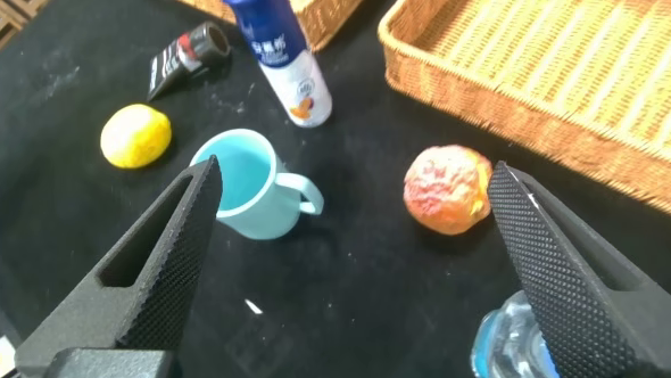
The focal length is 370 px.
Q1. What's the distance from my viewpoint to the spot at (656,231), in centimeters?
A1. around 29.2 cm

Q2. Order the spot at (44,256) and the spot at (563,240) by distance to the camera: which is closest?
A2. the spot at (563,240)

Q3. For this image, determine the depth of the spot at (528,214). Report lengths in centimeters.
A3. around 9.8 cm

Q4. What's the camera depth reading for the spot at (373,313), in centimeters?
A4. around 32.1 cm

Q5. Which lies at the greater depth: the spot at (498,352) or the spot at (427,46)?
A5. the spot at (427,46)

